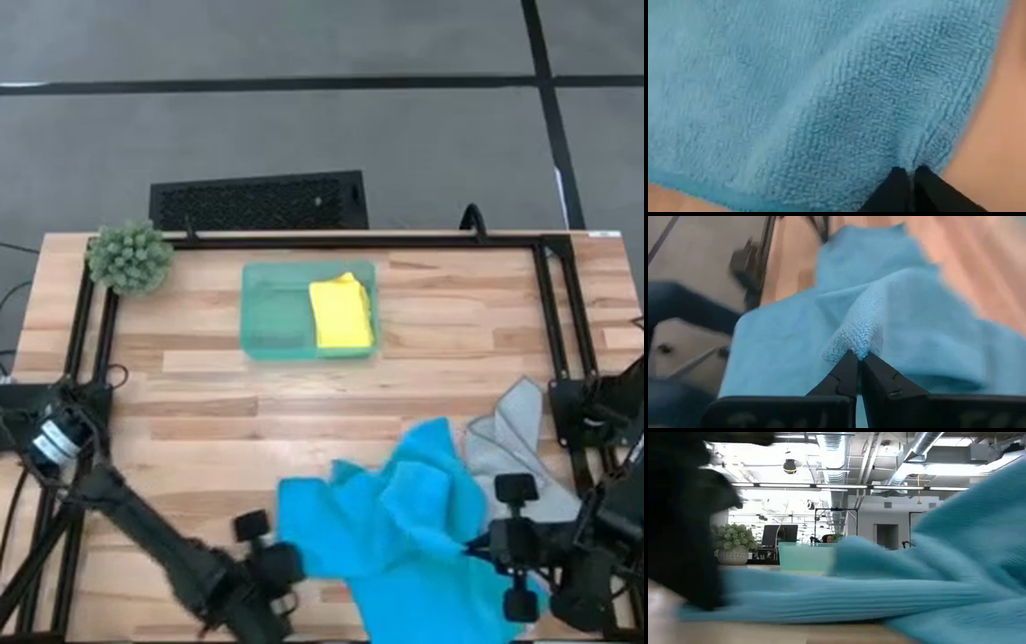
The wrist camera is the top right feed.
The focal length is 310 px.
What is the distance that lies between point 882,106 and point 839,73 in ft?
0.06

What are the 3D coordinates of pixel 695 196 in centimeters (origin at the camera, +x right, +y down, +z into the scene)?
(-4.5, 2.9, 10.5)

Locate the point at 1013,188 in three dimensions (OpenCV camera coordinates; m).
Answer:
(0.052, 0.024, 0.083)

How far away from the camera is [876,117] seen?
3.97 inches

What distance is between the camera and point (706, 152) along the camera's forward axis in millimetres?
109

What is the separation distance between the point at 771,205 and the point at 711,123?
36 millimetres

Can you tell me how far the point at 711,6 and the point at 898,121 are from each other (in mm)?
80

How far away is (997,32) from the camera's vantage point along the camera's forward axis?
9.4 centimetres

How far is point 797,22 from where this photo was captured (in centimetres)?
11.6

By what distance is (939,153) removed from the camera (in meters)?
0.09

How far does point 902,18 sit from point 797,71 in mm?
40

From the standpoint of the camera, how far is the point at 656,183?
0.11 m

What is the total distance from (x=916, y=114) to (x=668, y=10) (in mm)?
98

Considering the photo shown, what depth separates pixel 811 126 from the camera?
0.327ft

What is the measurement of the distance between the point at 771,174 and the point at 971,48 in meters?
0.07

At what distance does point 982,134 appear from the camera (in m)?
0.09

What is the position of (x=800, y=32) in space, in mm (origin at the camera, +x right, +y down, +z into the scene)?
(-12, -26, 115)

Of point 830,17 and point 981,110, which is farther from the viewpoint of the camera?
point 830,17

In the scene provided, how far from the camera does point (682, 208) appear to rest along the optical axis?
4.15 inches
